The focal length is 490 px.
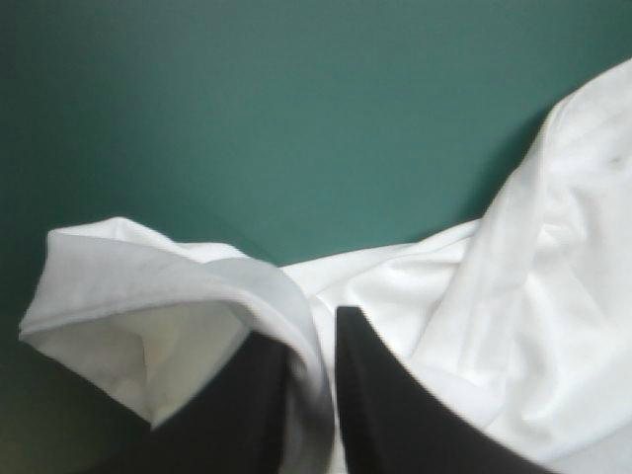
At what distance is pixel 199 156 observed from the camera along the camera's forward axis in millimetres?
217

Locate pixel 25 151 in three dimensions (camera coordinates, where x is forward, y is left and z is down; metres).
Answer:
(0.202, 0.117, -0.025)

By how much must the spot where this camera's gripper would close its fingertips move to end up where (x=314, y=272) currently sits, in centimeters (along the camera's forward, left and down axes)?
(10.7, 0.0, -0.4)

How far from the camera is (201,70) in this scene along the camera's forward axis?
22.1cm

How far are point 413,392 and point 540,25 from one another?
0.825 feet

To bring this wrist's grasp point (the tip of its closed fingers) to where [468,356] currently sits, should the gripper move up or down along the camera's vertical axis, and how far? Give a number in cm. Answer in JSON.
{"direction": "down", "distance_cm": 4.0}

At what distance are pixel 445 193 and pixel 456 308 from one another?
0.059 meters

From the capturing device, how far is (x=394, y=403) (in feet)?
0.249

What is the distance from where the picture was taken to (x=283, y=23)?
0.232m

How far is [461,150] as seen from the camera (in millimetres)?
248

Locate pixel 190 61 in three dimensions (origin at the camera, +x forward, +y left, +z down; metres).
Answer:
(0.221, 0.055, -0.068)

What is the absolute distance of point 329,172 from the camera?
0.756 ft

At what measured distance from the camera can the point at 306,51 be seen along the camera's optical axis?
234mm

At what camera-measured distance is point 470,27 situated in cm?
25.6

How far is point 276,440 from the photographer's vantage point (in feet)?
0.286

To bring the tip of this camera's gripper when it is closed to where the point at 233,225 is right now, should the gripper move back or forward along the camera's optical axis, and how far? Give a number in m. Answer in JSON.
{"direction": "forward", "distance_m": 0.098}

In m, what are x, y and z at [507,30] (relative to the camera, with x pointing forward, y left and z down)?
(0.261, -0.103, -0.097)

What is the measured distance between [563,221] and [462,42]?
0.370 feet

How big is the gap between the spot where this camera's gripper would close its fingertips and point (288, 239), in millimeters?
105

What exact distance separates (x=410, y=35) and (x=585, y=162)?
125mm

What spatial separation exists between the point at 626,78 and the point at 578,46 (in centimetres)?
3.4

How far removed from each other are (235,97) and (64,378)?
13.8 cm
